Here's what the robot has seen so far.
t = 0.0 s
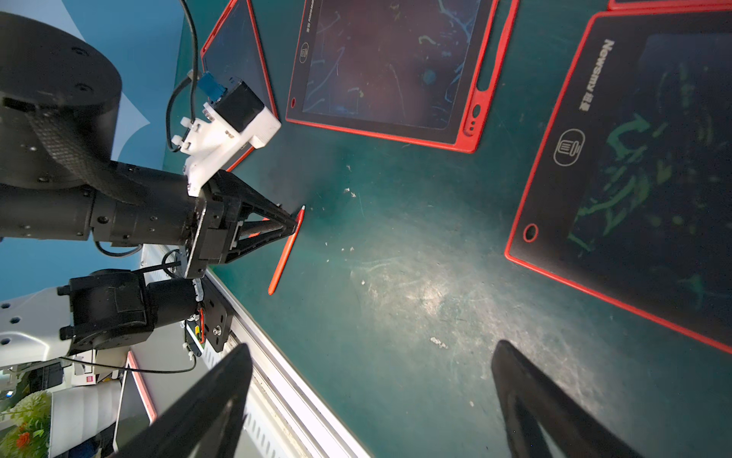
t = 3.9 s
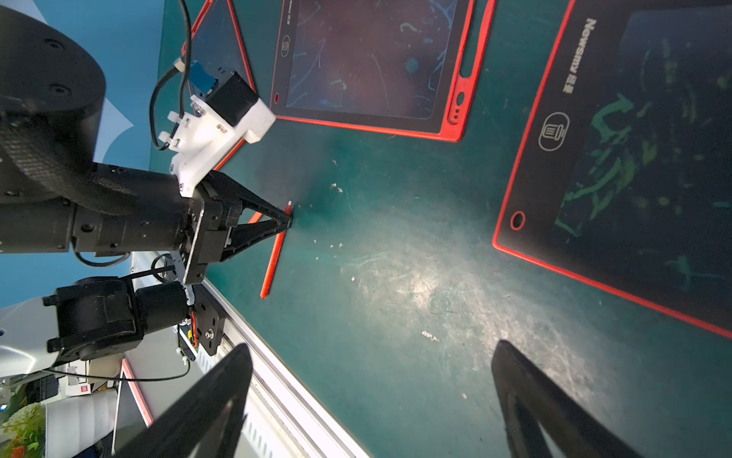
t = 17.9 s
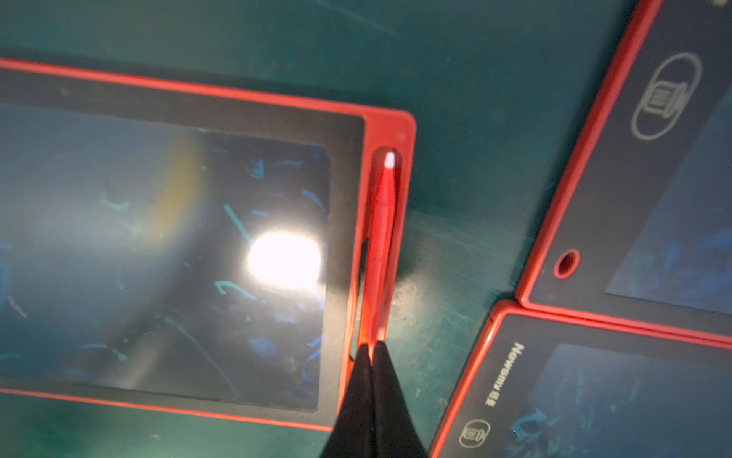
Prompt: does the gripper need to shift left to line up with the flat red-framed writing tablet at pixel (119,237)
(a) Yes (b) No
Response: (a)

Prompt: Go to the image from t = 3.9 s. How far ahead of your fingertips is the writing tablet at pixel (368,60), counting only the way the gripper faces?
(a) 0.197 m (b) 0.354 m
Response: (a)

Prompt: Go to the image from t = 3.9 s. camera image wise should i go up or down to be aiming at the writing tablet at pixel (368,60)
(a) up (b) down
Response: (a)

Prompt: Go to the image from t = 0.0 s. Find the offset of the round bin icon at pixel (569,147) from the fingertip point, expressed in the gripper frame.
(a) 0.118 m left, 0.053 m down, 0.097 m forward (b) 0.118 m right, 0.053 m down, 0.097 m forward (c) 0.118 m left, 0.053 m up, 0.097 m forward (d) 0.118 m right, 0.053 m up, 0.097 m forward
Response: (d)

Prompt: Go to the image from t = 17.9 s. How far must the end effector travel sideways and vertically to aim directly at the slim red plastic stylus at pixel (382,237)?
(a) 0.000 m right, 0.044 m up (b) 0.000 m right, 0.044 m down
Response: (a)

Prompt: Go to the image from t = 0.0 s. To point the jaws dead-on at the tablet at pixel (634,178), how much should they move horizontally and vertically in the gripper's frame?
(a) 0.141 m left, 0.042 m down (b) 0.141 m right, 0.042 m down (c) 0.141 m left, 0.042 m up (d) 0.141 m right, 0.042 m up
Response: (d)

